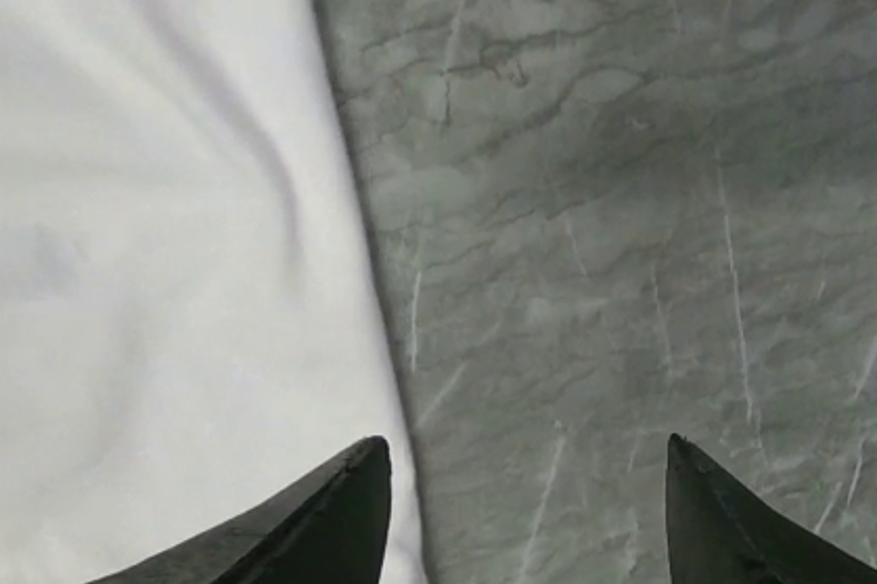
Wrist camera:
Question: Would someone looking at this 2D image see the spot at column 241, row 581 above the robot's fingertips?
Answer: No.

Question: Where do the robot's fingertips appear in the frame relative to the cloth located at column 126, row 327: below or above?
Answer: In the frame, the robot's fingertips are below the cloth located at column 126, row 327.

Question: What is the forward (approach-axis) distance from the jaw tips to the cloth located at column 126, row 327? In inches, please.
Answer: 2.6 in.

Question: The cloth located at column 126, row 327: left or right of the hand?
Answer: From what I can see, left.

